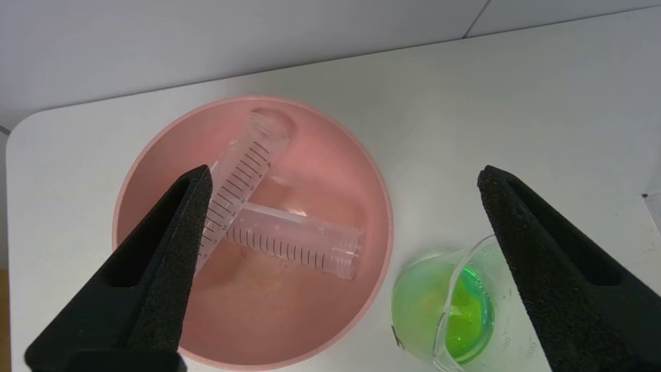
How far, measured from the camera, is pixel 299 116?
0.23 metres

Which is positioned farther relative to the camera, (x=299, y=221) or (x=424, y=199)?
(x=424, y=199)

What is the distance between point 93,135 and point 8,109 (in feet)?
0.20

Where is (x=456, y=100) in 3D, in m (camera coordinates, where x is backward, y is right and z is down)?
(-0.328, 0.113, -0.076)

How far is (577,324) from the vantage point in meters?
0.08

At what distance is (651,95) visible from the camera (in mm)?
352

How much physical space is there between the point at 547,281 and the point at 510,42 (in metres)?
0.33

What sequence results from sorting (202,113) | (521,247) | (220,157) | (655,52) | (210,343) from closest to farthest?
(521,247), (210,343), (202,113), (220,157), (655,52)

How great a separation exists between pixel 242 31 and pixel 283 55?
4.8cm

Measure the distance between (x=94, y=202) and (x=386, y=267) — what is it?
0.23m

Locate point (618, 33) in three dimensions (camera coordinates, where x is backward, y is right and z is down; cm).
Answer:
(-36.8, 28.6, -15.1)

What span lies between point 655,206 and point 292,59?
1.091ft

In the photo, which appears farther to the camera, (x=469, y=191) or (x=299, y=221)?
(x=469, y=191)

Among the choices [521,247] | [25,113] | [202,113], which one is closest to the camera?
[521,247]

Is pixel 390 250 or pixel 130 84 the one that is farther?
pixel 130 84

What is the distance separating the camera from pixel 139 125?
286 millimetres

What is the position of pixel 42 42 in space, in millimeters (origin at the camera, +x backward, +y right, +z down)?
(-216, -179, -89)

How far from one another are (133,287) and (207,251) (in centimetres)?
17.6

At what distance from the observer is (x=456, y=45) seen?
13.51 inches

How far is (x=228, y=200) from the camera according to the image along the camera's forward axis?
253 mm

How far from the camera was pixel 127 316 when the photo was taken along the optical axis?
67 mm

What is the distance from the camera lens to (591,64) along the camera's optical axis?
355 mm

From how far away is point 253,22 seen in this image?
0.25 meters
